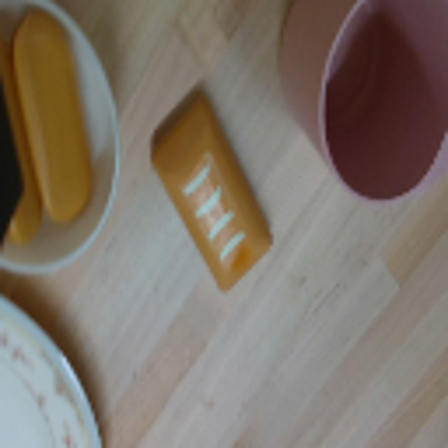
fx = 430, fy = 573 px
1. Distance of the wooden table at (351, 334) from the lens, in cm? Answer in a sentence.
The depth of the wooden table at (351, 334) is 35.4 cm.
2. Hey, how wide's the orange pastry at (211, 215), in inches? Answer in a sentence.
From the image, the width of the orange pastry at (211, 215) is estimated at 1.8 in.
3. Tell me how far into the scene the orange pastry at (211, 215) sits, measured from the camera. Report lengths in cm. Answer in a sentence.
From the lens, the orange pastry at (211, 215) is about 29.3 cm away.
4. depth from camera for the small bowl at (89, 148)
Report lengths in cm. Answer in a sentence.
From the viewpoint of this photo, the small bowl at (89, 148) is 29.1 cm away.
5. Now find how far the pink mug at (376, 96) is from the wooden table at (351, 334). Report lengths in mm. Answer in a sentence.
The Euclidean distance from the wooden table at (351, 334) to the pink mug at (376, 96) measures 143 mm.
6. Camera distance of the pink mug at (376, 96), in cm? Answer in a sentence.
In camera coordinates, the pink mug at (376, 96) has a depth of 31.1 cm.
